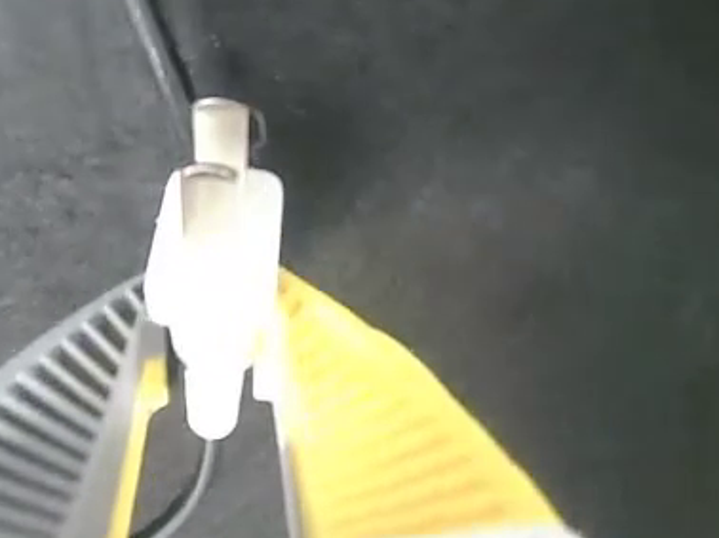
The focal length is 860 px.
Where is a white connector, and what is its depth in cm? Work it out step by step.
Location: (213, 259)
Opposite edges: (149, 265), (277, 272)
Apparent size = √((277 - 149)² + (272 - 265)²) = 128 px
True size ≈ 1.7 cm
Depth = focal length × true size / apparent size = 860 × 1.7 / 128 = 11.4 cm
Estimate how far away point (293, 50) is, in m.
0.121
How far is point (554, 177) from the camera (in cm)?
13.2
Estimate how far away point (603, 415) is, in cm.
15.9
